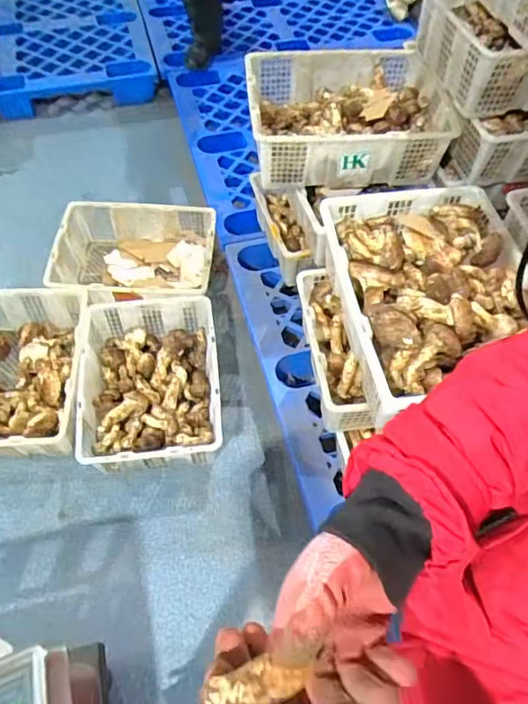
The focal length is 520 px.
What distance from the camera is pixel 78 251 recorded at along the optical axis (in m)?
1.765

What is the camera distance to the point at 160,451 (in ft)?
4.090

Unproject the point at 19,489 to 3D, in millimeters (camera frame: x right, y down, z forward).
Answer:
(-626, 352, 1339)

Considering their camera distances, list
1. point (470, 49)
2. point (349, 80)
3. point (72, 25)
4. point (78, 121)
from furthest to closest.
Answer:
point (72, 25) > point (78, 121) > point (349, 80) > point (470, 49)

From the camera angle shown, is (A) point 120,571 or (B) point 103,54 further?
(B) point 103,54

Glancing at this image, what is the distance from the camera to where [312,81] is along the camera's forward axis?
4.403ft

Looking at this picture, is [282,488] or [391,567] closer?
[391,567]

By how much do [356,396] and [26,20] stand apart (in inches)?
91.52

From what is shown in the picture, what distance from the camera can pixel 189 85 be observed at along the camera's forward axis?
2.004 meters

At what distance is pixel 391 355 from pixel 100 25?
2.290 metres

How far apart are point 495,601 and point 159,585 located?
3.371 ft

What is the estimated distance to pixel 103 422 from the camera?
1315mm

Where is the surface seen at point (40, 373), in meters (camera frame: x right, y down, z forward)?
(-0.613, 0.058, 1.439)

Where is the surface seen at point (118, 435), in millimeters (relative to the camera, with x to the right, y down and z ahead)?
(-365, 209, 1316)

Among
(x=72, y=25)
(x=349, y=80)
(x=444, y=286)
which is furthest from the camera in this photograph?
(x=72, y=25)

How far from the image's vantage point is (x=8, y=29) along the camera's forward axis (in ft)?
7.391

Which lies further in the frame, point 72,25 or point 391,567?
point 72,25

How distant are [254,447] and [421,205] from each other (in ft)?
2.381

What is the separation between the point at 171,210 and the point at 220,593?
43.30 inches

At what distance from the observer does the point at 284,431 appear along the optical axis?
128.7 cm

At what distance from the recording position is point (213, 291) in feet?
5.491

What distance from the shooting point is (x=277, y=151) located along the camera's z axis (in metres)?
1.155

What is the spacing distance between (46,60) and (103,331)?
137.8cm
